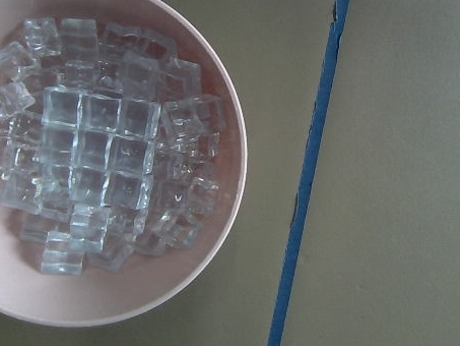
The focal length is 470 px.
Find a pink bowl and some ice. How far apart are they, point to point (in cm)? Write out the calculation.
Pink bowl: at (0, 276), depth ≈ 28.9 cm
Ice: at (14, 60), depth ≈ 30.6 cm
Gap in the image plane ≈ 13.6 cm
Depth gap = 30.6 − 28.9 = 1.7 cm
Distance = √(gap in the image plane² + depth gap²) = √(13.6² + 1.7²) = 13.7 cm
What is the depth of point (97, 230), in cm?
31.6
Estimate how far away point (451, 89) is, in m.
0.363
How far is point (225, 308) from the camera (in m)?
0.370
